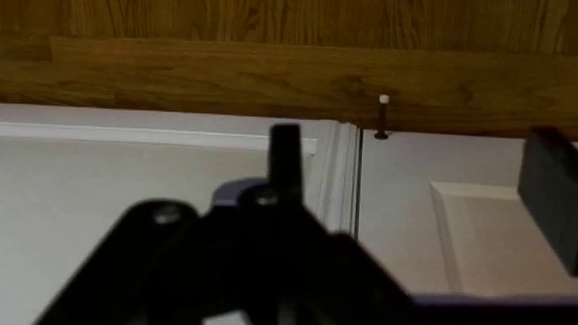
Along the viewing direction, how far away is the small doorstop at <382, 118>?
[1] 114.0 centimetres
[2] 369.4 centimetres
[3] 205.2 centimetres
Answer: 1
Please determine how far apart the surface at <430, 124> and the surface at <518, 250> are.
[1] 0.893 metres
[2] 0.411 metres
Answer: 2
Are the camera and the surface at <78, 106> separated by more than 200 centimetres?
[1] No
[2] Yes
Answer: 1
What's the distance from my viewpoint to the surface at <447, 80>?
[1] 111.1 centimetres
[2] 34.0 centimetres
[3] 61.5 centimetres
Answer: 1
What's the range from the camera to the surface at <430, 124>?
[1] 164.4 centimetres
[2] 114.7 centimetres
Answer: 2
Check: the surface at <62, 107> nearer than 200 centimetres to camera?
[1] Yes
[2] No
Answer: 1
